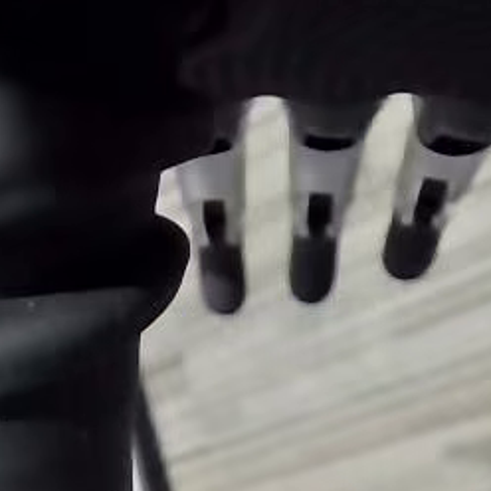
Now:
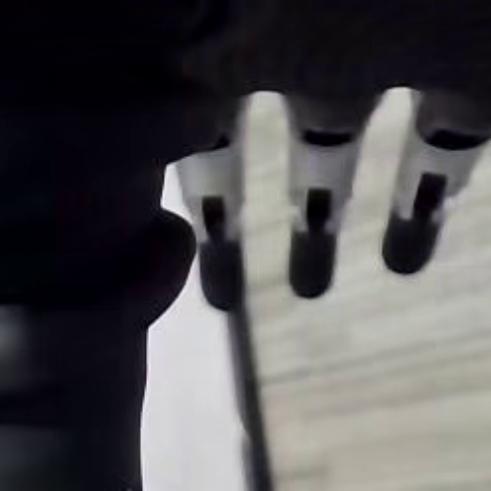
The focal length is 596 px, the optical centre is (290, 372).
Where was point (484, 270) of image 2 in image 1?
[350, 336]
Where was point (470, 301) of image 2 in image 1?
[341, 369]
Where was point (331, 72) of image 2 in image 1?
on the gripper
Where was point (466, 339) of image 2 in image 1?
[342, 406]
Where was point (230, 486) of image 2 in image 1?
out of view
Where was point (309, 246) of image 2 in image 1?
on the gripper
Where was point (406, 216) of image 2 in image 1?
on the gripper
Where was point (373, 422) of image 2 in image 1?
out of view
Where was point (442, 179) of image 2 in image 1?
on the gripper
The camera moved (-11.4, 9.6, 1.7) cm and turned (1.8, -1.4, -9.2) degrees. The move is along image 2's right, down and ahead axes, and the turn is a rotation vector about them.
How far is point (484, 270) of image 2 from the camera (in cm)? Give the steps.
Match in image 1: (350, 336)
Lens distortion: small
Corrected for the turn = (350, 336) rotated by (-1.8, 1.4, 9.2) degrees = (368, 366)
Disparity in x = 368 − 484 = -116 px
Pixels from centre = 368 − 290 = 78 px
Depth = (focal length × move right − pixels from centre × move ahead) / disparity = (596 × (-11.4) − 78 × 1.7) / (-116) = (-6794.4 − 132.6) / (-116) = -6927 / (-116) = 59.7 cm
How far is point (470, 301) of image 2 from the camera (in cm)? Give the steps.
Match in image 1: (341, 369)
Lens distortion: small
Corrected for the turn = (341, 369) rotated by (-1.8, 1.4, 9.2) degrees = (354, 397)
Disparity in x = 354 − 470 = -116 px
Pixels from centre = 354 − 290 = 64 px
Depth = (focal length × move right − pixels from centre × move ahead) / disparity = (596 × (-11.4) − 64 × 1.7) / (-116) = (-6794.4 − 108.8) / (-116) = -6903.2 / (-116) = 59.5 cm
